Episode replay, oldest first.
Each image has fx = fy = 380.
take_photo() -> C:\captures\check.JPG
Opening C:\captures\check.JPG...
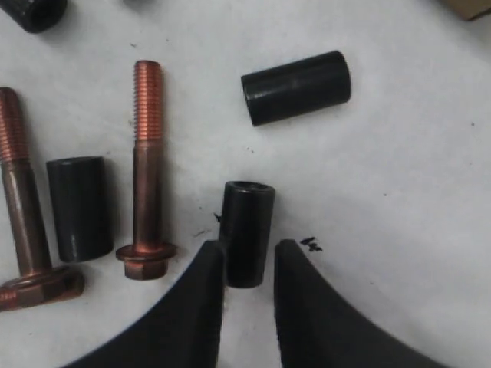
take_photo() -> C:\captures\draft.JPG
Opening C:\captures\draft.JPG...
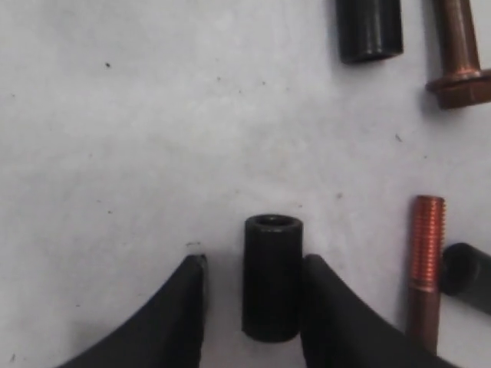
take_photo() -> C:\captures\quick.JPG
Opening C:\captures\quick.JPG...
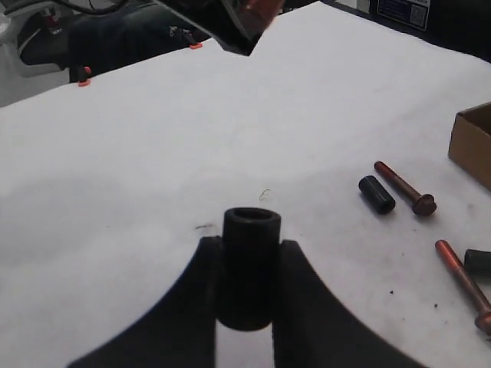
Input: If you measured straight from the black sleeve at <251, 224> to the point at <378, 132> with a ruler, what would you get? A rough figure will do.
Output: 35 centimeters
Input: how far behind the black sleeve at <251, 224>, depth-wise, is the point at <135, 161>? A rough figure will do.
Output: 33 centimeters
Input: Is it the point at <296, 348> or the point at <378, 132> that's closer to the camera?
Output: The point at <296, 348>
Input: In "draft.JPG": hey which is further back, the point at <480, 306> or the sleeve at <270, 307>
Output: The point at <480, 306>
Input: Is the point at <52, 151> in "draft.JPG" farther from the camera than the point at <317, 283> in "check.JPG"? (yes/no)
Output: Yes
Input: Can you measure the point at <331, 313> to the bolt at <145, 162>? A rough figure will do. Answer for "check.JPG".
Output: 8 centimeters
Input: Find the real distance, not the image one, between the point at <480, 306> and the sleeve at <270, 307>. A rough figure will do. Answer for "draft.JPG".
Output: 8 centimeters
